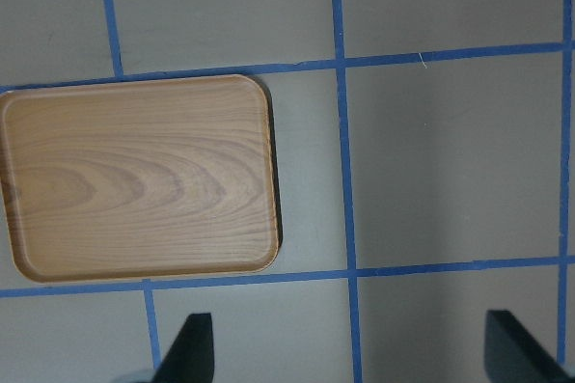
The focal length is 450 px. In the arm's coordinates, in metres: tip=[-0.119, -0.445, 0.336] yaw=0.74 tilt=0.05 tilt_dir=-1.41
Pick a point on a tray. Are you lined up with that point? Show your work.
Tray: pixel (133, 179)
Going straight down, the gripper lands at: (331, 169)
Offset right in the image ≈ -0.220 m
Offset up in the image ≈ -0.010 m
Image right, in the arm's axes = (cos(yaw), sin(yaw)) = (cos(0.74), sin(0.74)) = (0.738, 0.674)
Image up, in the arm's axes = (-sin(yaw), cos(yaw)) = (-0.674, 0.738)
Move = offset right × image right + offset up × image up = -0.220 × (0.738, 0.674) + (-0.010) × (-0.674, 0.738) = (-0.156, -0.156) m
Target = tip + move = (-0.119, -0.445) + (-0.156, -0.156) = (-0.275, -0.601) m
Length of the move = √((-0.156)² + (-0.156)²) = 0.221 m
Lined up (within 0.02 m)? 0.221 ≥ 0.02, so no
